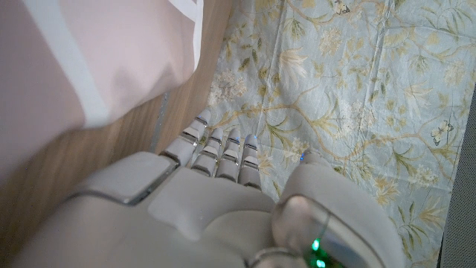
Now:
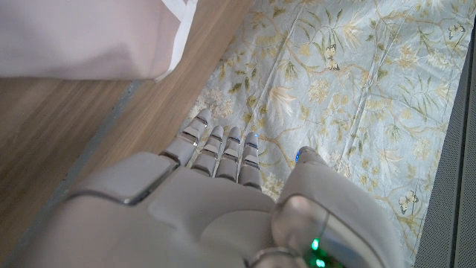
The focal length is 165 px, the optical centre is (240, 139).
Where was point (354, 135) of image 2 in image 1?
[375, 79]
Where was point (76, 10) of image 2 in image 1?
[144, 53]
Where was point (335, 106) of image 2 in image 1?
[350, 54]
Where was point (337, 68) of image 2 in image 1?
[346, 10]
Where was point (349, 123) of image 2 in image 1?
[367, 67]
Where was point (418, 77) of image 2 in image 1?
out of view
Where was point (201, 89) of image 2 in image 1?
[213, 75]
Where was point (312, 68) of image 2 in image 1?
[319, 19]
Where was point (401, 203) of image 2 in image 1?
[433, 135]
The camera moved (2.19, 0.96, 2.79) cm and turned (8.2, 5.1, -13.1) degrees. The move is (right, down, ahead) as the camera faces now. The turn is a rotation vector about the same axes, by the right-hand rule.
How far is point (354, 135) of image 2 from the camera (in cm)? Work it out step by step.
Same point in image 1: (375, 79)
Lens distortion: small
Without the rotation = (375, 79) rotated by (-8.2, -5.1, 13.1) degrees = (355, 135)
Shift in x = 355 - 354 = 1 px, too small to triangulate
Depth ≈ 56.4 cm
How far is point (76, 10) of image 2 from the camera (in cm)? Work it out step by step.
Same point in image 1: (144, 53)
Lens distortion: small, but non-square pixels can throw off triangulation
Depth ≈ 8.6 cm
